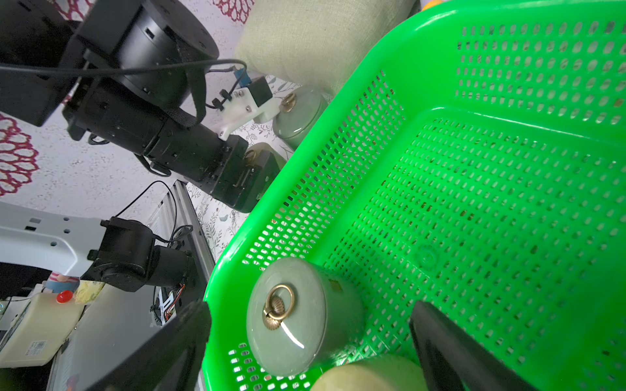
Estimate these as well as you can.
Side of the bright green basket located at <448, 189> with respect to the end effector: left or right? Tell me briefly.
Right, judging by the image.
Relative to the gripper, how far over to the left or right is the green canister located at <305, 307>? Tell me briefly.
I'd say 0.005 metres to the left.
In gripper-forward terms, how far away is the bright green basket located at <448, 189> from the tips? Tell me briefly.
Approximately 0.142 metres.
How far should I advance the hand so its fingertips are level with the green canister located at <305, 307>? Tell me briefly.
0.046 metres from the fingertips.
